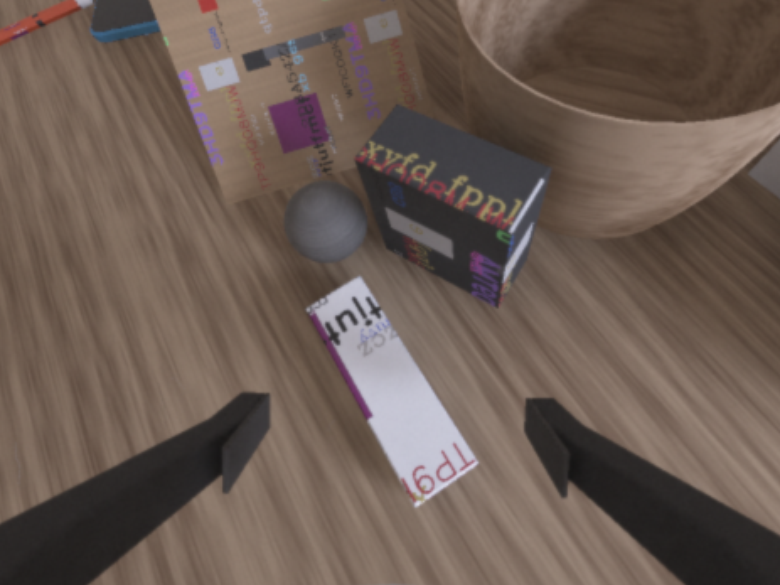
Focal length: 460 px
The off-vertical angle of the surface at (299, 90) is 52°.
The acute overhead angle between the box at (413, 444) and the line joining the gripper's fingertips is 57°.
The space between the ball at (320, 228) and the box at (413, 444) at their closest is 1.8 centimeters.
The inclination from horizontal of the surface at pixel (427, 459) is 0°.
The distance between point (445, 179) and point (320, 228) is 7.0 centimeters.
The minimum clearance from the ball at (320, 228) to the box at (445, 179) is 0.7 centimeters.
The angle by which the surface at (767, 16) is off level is 86°.
